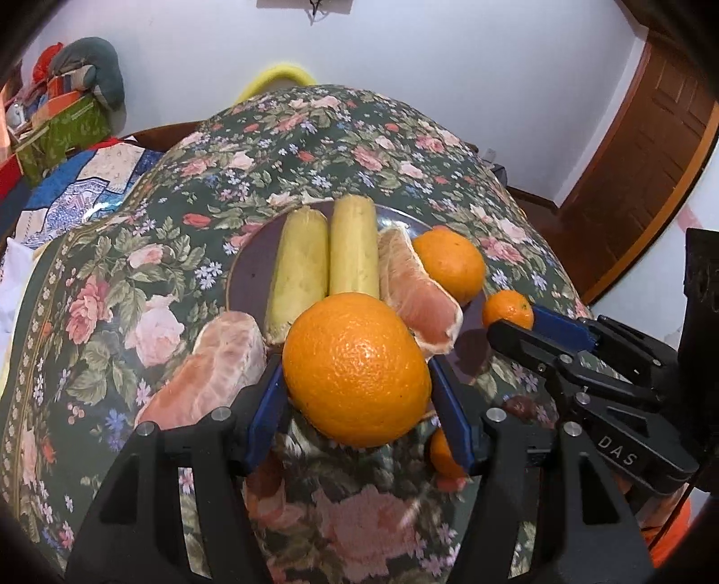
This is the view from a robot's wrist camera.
Any idea how wide the orange @ (353,364) is? (Unit: mm)
50
dist the peeled pomelo segment @ (430,313) to the orange @ (353,364)? (Unit: mm)
77
